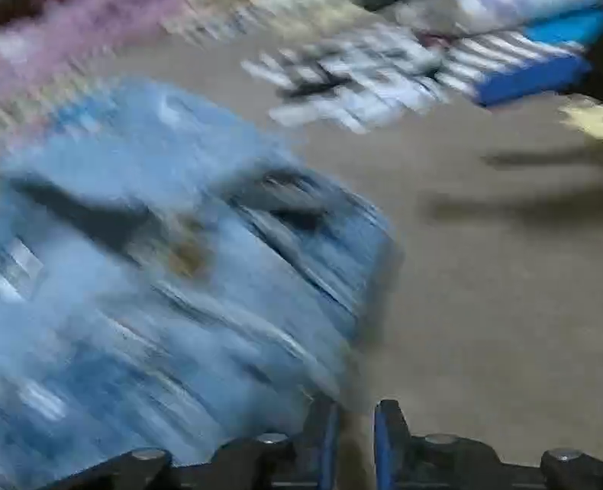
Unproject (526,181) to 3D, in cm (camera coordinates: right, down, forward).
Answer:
(11.7, -3.5, 28.1)

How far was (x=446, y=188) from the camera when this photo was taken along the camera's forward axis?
0.293 metres

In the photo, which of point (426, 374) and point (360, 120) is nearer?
point (426, 374)

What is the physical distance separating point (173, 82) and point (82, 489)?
65.2 cm

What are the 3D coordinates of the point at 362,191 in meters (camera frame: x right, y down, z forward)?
(0.034, -0.030, 0.314)

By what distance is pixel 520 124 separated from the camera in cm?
33.8

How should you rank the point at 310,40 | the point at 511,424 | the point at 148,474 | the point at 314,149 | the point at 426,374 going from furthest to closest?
the point at 310,40, the point at 314,149, the point at 426,374, the point at 511,424, the point at 148,474

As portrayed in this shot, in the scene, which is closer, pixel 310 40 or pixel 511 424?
pixel 511 424

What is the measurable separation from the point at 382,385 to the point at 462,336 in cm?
3.7

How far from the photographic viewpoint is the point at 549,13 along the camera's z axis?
50.8 centimetres

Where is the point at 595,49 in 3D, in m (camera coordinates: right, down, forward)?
(0.129, -0.090, 0.220)

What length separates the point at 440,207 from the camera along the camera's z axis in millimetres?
279

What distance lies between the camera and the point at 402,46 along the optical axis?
1.783ft

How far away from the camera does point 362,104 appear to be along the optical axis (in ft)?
1.408

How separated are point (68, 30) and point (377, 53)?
960 mm

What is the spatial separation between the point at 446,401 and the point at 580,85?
0.162 m

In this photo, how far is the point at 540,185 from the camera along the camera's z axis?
0.273 m

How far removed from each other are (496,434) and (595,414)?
3.4 centimetres

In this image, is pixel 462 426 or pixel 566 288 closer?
pixel 462 426

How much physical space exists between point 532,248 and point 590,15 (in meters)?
0.432

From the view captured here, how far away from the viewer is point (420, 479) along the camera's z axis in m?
0.092

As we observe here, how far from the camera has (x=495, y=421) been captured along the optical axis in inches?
6.64

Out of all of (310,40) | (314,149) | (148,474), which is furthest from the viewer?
(310,40)
